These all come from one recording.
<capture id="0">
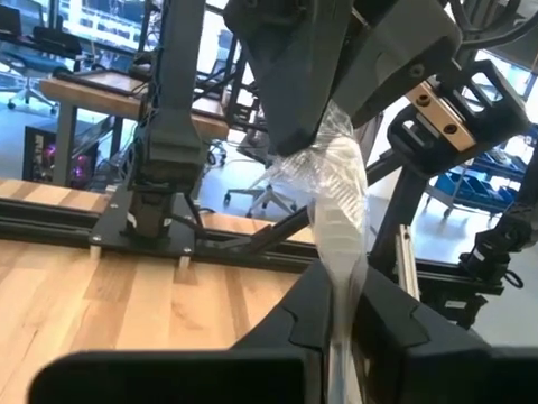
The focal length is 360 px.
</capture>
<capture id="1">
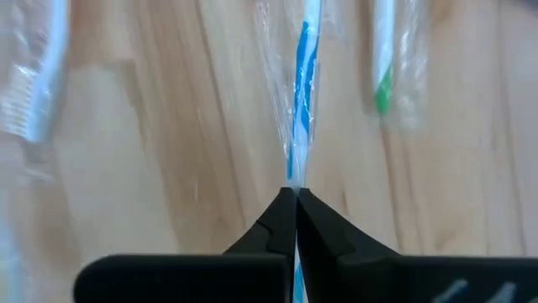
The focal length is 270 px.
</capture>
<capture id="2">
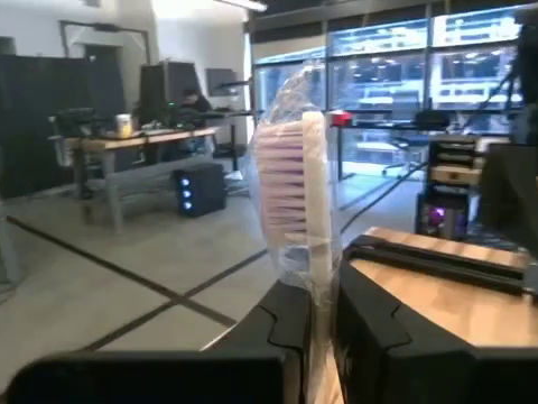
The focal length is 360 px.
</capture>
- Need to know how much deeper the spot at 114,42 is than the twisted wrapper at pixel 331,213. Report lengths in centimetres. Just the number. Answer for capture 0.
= 363.2
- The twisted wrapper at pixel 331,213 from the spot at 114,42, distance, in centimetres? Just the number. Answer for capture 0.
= 423.2
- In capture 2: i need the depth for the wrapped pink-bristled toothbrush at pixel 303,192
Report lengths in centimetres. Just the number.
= 8.8
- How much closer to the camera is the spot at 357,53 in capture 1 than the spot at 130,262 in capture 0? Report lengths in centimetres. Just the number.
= 33.2
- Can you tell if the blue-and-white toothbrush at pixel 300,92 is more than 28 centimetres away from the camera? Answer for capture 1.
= no
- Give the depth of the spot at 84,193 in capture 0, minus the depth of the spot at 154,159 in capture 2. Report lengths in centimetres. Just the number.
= -306.6
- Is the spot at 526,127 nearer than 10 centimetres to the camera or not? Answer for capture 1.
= no
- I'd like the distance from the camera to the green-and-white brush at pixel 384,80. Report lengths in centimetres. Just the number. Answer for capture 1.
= 14.1
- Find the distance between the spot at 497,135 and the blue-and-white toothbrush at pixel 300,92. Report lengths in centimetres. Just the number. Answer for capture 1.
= 11.3
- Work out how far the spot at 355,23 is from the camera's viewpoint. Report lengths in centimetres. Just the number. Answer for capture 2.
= 456.0
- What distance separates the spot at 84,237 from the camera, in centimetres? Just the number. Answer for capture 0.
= 47.3
